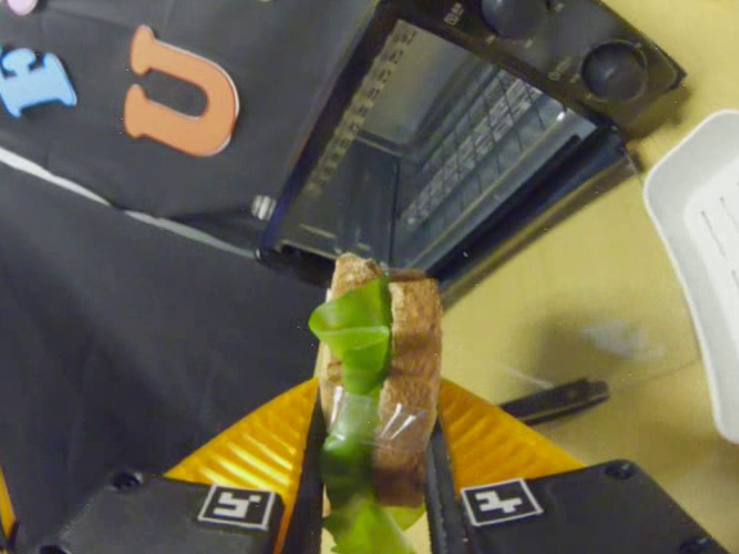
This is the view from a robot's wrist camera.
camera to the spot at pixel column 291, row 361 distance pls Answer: ~121.8 centimeters.
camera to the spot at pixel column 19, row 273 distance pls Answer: ~93.5 centimeters.
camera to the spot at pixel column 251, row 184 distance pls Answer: ~99.1 centimeters.
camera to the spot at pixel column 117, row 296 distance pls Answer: ~99.9 centimeters.
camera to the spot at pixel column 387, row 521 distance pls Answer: ~10.4 centimeters.
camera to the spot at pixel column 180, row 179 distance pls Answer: ~101.0 centimeters.
